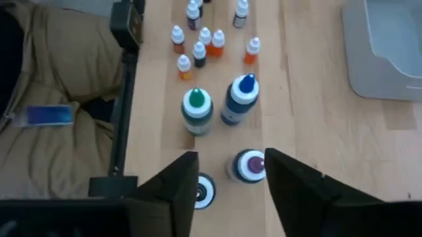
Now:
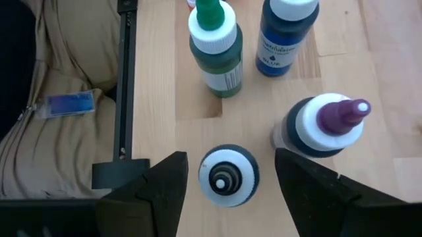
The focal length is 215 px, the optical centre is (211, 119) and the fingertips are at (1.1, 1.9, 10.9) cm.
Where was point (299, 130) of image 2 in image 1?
[239, 168]
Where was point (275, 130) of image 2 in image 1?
[229, 161]
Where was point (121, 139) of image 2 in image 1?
[115, 160]
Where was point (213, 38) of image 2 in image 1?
[197, 112]
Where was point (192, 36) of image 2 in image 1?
[184, 108]
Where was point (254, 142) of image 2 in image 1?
[214, 168]
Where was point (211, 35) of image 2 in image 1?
[196, 110]
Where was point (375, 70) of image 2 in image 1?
[294, 128]
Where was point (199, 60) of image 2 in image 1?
[186, 118]
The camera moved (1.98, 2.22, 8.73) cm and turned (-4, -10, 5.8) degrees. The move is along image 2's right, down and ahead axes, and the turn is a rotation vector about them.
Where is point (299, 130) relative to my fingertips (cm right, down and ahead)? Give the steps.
Match in image 1: (239, 168)
Lens distortion: small
With the camera's turn undone = (239, 168) rotated by (4, 10, -5.8) degrees = (282, 149)
Disparity in y = 149 − 130 = 19 px
Pixels from centre = 149 − 119 = 30 px
Depth = (focal length × move down − pixels from centre × move ahead) / disparity = (215 × 2.22 − 30 × 8.73) / 19 = (477.3 − 261.9) / 19 = 215.4 / 19 = 11.3 cm
Right of the camera = (x − centre x) × depth / focal length = (299 − 211) × 11.3 / 215 = 4.6 cm
Down from the camera = (y − centre y) × depth / focal length = (130 − 119) × 11.3 / 215 = 0.6 cm
From the fingertips = (right, down, depth) − fingertips = (4.6, 0.6, 11.3) − (1.1, 1.9, 10.9) = (3.5, -1.3, 0.4) cm
Between the fingers? maybe
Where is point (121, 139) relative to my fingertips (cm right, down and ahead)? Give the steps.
Match in image 1: (115, 160)
Lens distortion: small
With the camera's turn undone = (115, 160) rotated by (4, 10, -5.8) degrees = (161, 150)
Disparity in x = 161 − 121 = 40 px
Pixels from centre = 161 − 211 = -50 px
Depth = (focal length × move right − pixels from centre × move ahead) / disparity = (215 × 1.98 − (-50) × 8.73) / 40 = (425.7 − (-436.5)) / 40 = 862.2 / 40 = 21.6 cm
Right of the camera = (x − centre x) × depth / focal length = (121 − 211) × 21.6 / 215 = -9.0 cm
Down from the camera = (y − centre y) × depth / focal length = (139 − 119) × 21.6 / 215 = 2.0 cm
From the fingertips = (right, down, depth) − fingertips = (-9.0, 2.0, 21.6) − (1.1, 1.9, 10.9) = (-10.1, 0.1, 10.7) cm
Between the fingers? no
